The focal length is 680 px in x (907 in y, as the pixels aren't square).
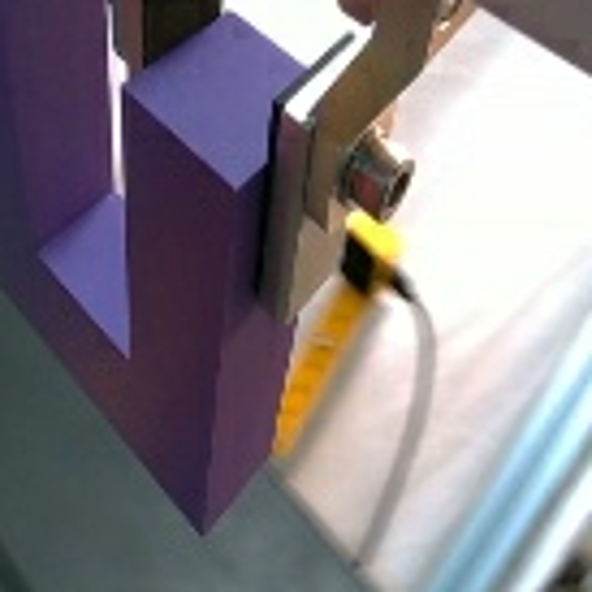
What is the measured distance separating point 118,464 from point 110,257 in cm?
37.3

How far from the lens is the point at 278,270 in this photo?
13.0cm

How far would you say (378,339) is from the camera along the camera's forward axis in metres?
0.645

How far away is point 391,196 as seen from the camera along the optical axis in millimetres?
115

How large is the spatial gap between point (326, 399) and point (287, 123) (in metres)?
0.546

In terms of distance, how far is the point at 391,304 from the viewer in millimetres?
646

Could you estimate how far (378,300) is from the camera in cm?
64.9

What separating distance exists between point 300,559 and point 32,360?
0.266 meters

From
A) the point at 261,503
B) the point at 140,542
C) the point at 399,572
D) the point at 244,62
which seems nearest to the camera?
the point at 244,62

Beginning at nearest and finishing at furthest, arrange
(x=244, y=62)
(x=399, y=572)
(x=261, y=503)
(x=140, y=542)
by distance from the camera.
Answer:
(x=244, y=62)
(x=140, y=542)
(x=261, y=503)
(x=399, y=572)

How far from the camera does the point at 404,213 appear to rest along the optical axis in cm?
66.4

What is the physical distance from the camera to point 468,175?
651 mm

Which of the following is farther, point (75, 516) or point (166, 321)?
point (75, 516)

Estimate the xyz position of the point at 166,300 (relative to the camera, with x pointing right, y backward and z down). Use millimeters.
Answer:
(-28, -144, 1)

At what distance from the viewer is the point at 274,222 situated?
0.412 feet

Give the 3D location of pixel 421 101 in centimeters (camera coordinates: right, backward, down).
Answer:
(11.6, -67.8, -13.7)

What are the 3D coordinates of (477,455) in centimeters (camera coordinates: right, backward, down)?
(15.2, -59.9, 10.3)

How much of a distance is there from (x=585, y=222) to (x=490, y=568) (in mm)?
230

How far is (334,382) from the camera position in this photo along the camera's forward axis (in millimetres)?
649

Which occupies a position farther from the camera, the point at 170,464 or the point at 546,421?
the point at 546,421

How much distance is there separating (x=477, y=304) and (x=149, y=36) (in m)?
0.532

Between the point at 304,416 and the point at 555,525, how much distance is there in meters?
0.207
